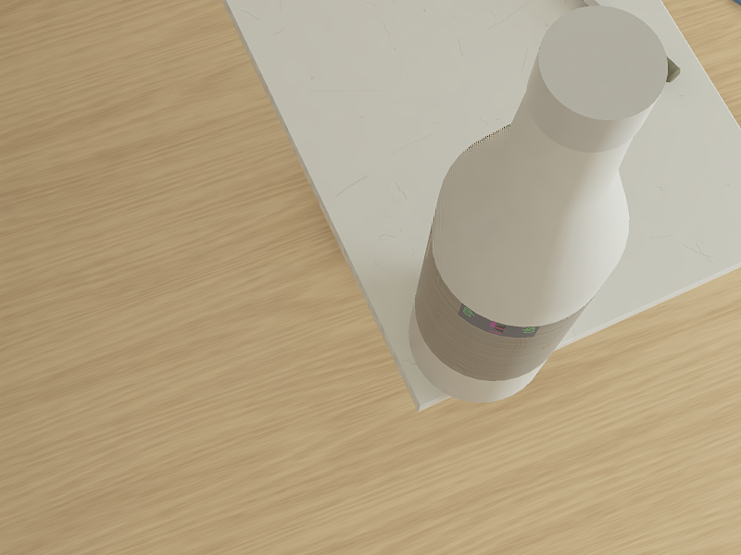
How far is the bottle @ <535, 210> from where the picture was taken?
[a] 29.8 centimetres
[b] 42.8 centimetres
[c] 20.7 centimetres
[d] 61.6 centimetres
[a] 29.8 centimetres
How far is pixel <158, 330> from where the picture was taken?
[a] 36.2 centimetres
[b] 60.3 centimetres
[b] 60.3 centimetres
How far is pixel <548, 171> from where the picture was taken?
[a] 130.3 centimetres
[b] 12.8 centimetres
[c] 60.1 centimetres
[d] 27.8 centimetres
[d] 27.8 centimetres
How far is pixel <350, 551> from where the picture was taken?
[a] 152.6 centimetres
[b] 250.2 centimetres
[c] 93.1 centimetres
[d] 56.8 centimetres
[d] 56.8 centimetres
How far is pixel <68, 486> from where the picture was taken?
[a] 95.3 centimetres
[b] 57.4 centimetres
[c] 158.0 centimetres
[b] 57.4 centimetres
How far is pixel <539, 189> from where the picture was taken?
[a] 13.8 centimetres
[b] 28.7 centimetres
[b] 28.7 centimetres
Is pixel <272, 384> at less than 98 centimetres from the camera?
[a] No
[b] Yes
[b] Yes
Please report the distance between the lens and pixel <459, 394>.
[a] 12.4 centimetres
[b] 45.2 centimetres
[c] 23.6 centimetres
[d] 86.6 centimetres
[b] 45.2 centimetres
